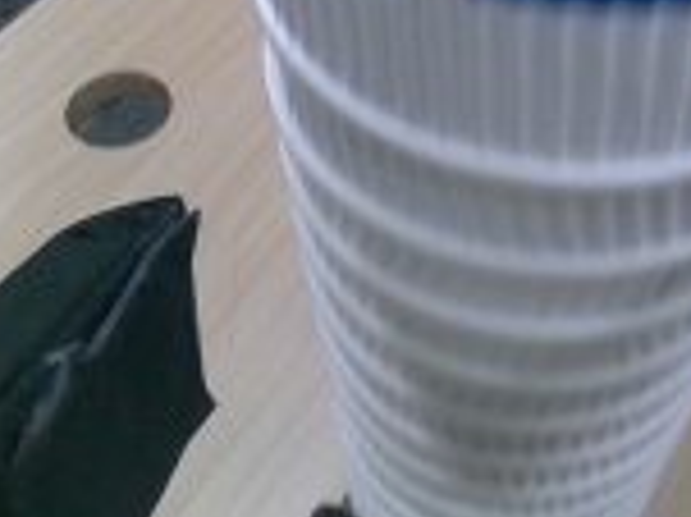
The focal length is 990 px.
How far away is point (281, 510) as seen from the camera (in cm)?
37.9

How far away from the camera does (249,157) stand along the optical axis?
473mm

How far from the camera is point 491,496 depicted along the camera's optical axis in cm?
18.2

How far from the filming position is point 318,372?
410 millimetres

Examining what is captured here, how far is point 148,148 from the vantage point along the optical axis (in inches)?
18.73

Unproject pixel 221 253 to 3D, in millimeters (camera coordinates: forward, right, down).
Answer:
(443, -52, -3)

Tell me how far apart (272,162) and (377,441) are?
29.6 cm

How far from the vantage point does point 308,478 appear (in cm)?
38.5

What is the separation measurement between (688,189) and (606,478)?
0.08 m

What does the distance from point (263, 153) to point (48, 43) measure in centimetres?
13.0

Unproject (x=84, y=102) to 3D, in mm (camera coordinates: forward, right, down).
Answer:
(491, -124, -76)

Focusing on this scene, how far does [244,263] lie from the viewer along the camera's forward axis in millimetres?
440

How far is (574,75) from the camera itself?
0.322 ft

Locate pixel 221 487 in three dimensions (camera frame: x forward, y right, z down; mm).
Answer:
(385, -44, 85)

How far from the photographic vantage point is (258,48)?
0.51 m
